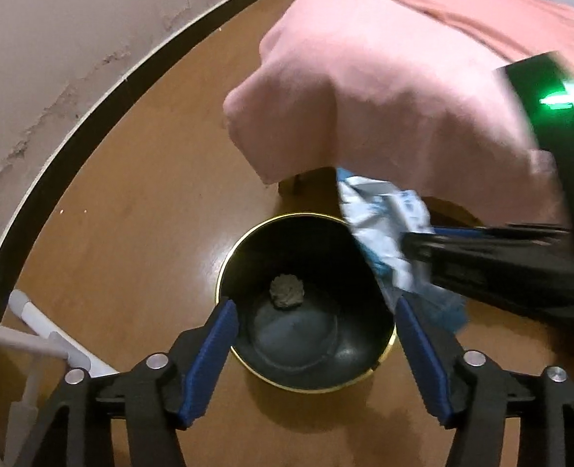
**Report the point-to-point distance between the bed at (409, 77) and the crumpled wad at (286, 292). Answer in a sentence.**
The direct distance between the bed at (409, 77) and the crumpled wad at (286, 292) works out to 41.2 cm.

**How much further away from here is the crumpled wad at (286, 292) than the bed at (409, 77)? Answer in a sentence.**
The crumpled wad at (286, 292) is more remote from the camera than the bed at (409, 77) by 26.6 cm.

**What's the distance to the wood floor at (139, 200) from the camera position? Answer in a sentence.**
The camera sees the wood floor at (139, 200) at a depth of 67.3 cm.

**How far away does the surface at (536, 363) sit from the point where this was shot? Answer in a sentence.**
The surface at (536, 363) is at a depth of 54.6 cm.

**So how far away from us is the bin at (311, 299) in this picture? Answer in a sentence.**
Seen from the camera, the bin at (311, 299) lies at a depth of 55.8 cm.

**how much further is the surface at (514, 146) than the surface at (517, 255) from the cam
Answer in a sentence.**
Relative to the camera, the surface at (514, 146) is deeper than the surface at (517, 255) by 20.9 cm.

